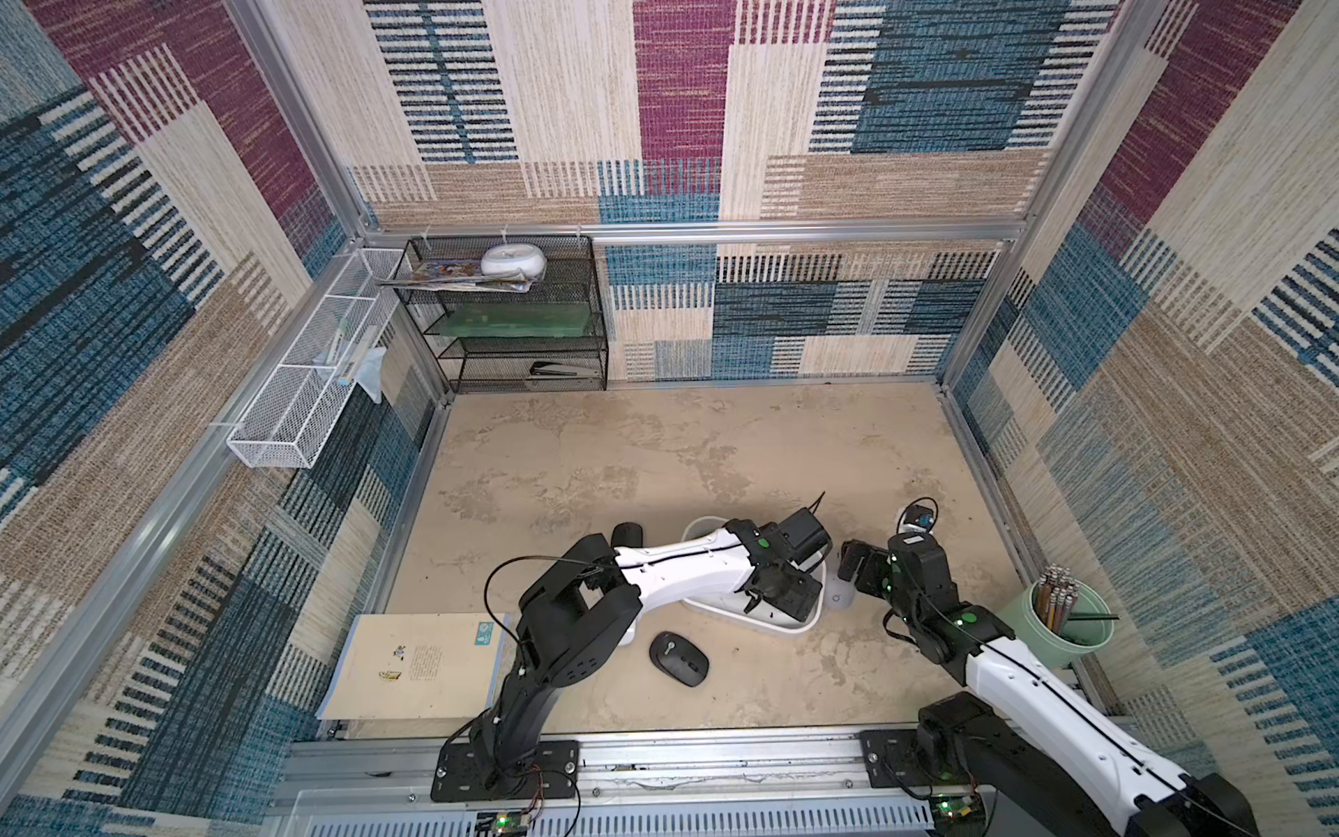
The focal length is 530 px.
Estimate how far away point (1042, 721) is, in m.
0.503
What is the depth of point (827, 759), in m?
0.767
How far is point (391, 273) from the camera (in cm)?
87.7
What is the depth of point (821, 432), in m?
1.149
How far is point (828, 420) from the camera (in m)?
1.162
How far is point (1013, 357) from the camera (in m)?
1.033
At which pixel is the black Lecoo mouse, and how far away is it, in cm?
(673, 655), 82.8 cm
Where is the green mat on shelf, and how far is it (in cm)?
(481, 321), 99.8 cm
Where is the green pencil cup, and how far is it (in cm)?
(1040, 607), 74.9 cm
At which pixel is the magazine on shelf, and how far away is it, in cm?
(457, 274), 93.5 cm
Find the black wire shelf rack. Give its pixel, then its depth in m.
(493, 315), 0.998 m
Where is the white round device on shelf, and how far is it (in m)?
(526, 263), 0.899 m
